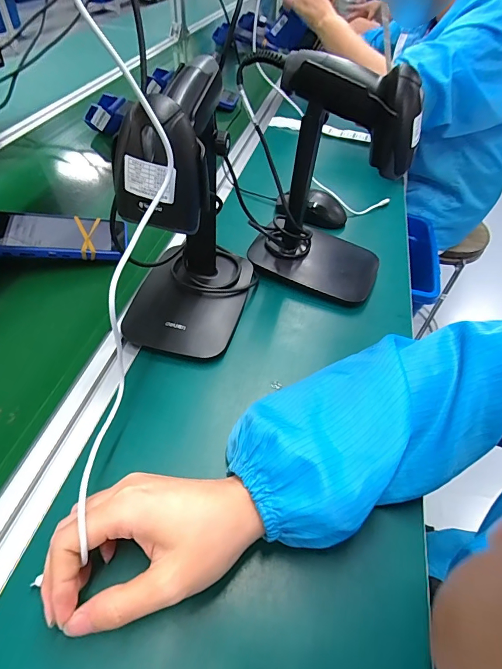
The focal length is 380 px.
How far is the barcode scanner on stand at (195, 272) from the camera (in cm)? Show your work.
Endpoints: (182, 65), (199, 360)
Real size ~ 28.9 cm
Apparent size = sqrt((199 - 182)**2 + (360 - 65)**2) = 295 px
Distance from the camera = focal length * real size / apparent size = 380 * 28.9 / 295 = 37.2 cm
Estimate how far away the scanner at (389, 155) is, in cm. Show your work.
Endpoints: (324, 52), (326, 298)
Real size ~ 28.7 cm
Apparent size = sqrt((326 - 324)**2 + (298 - 52)**2) = 246 px
Distance from the camera = focal length * real size / apparent size = 380 * 28.7 / 246 = 44.3 cm
